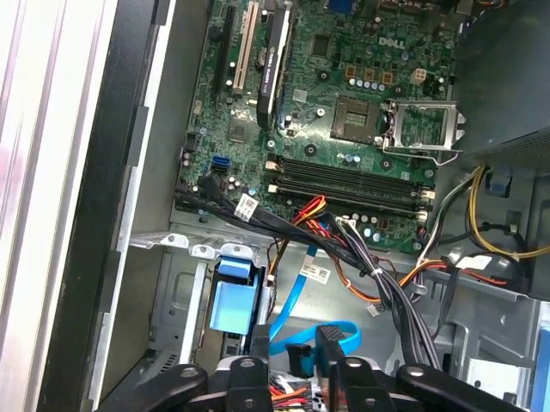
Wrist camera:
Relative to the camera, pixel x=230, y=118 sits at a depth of 33cm.
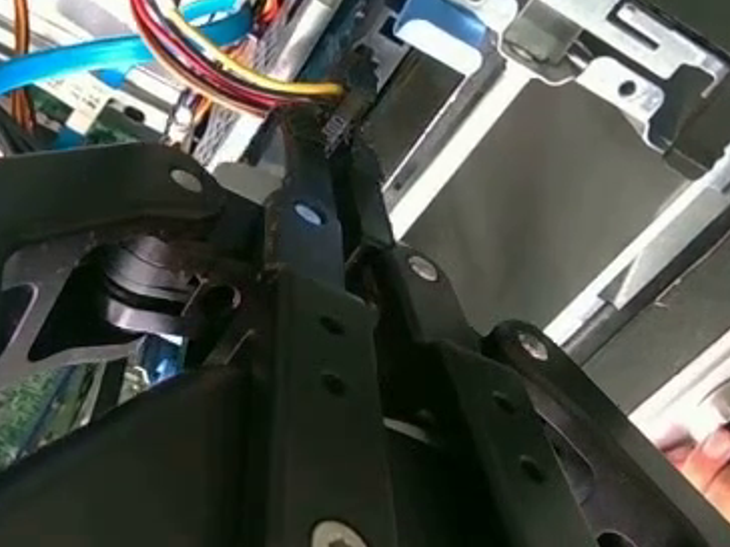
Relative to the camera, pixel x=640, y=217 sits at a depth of 19cm.
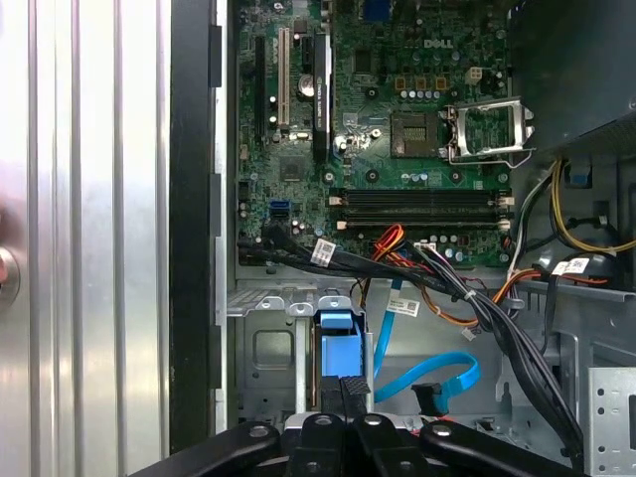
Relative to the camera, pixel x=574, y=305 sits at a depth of 27cm.
